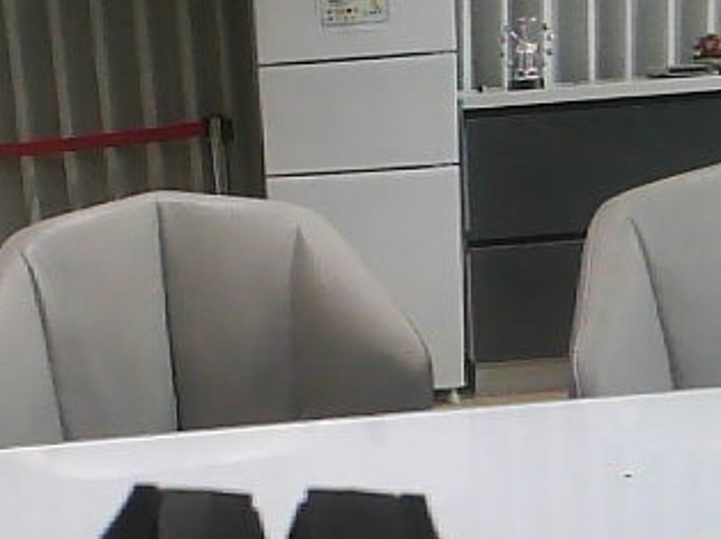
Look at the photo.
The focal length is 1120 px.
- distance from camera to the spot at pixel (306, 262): 118.6 cm
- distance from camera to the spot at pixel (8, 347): 108.2 cm
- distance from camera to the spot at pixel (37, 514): 74.6 cm
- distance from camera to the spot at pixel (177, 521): 10.6 cm
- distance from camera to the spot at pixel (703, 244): 116.2 cm
